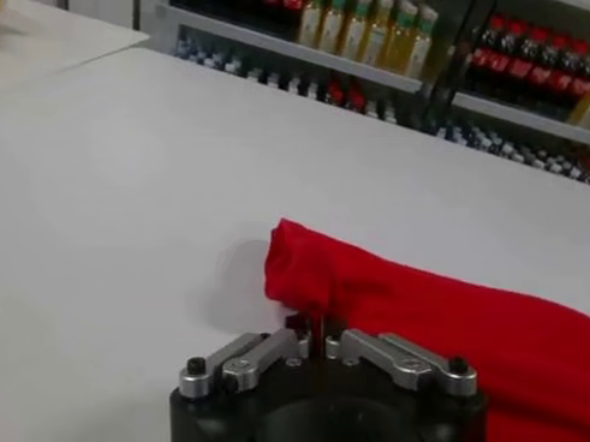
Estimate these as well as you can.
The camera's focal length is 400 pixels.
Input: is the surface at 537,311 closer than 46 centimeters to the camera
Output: Yes.
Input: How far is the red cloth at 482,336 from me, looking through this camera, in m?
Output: About 0.26 meters.
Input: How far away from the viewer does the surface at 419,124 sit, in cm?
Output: About 129 centimeters.
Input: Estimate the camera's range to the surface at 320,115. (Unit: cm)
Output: About 52 centimeters.
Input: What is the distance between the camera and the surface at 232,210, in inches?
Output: About 12 inches.
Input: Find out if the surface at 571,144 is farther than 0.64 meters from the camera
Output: Yes.
